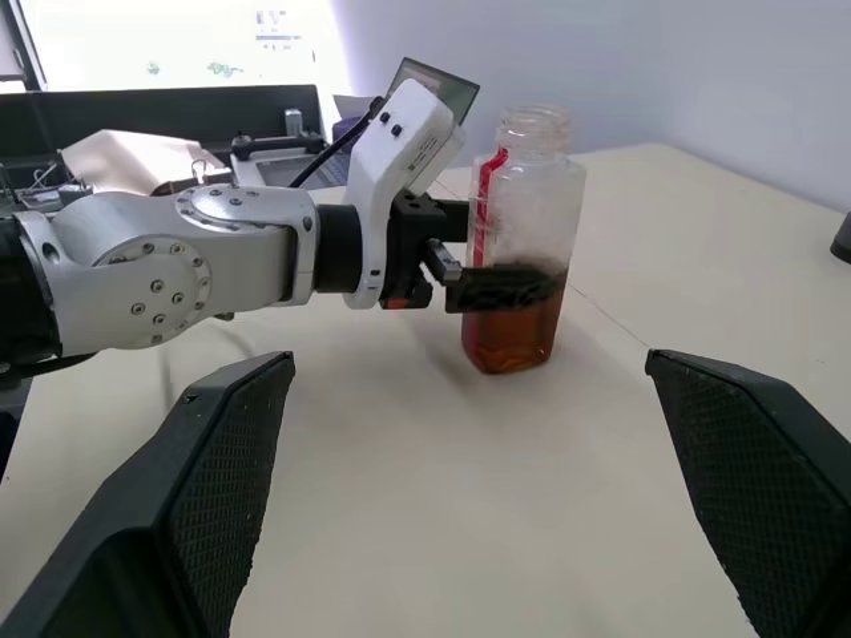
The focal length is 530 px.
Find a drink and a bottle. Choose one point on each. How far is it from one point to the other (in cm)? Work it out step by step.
Drink: pixel (507, 342), depth ≈ 32.7 cm
Bottle: pixel (527, 189), depth ≈ 27.8 cm
Gap across the image ≈ 8.3 cm
Depth gap = 32.7 − 27.8 = 4.9 cm
Total distance = √(gap across the image² + depth gap²) = √(8.3² + 4.9²) = 9.6 cm
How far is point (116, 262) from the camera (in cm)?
20.7
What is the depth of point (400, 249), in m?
0.27
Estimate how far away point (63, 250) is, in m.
0.20
